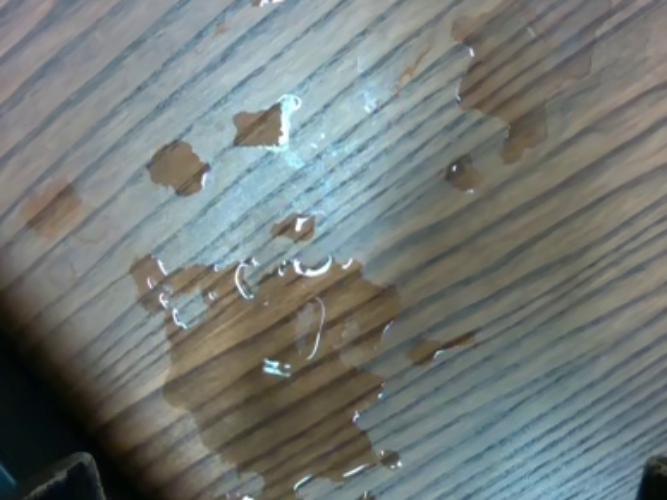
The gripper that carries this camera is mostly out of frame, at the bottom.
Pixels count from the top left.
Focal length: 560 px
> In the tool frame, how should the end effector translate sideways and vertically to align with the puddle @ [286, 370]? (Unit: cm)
3 cm left, 3 cm down.
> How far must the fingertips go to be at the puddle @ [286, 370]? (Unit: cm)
9 cm.
